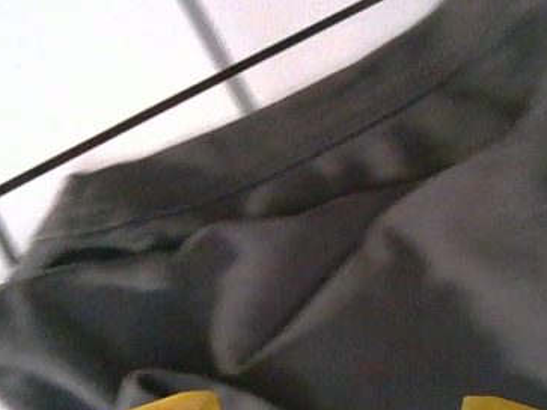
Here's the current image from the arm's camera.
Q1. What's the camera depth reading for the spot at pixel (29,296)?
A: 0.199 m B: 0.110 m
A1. A

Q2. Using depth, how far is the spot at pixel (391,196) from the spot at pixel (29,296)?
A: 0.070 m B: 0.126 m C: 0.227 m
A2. B

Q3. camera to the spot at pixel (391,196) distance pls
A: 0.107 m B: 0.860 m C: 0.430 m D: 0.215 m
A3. D

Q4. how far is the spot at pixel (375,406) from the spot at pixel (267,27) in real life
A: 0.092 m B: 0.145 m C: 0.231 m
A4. B

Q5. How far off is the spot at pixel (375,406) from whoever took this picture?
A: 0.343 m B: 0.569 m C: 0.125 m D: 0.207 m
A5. D

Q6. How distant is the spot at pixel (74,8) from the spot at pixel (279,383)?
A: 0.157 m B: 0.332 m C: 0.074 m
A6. A

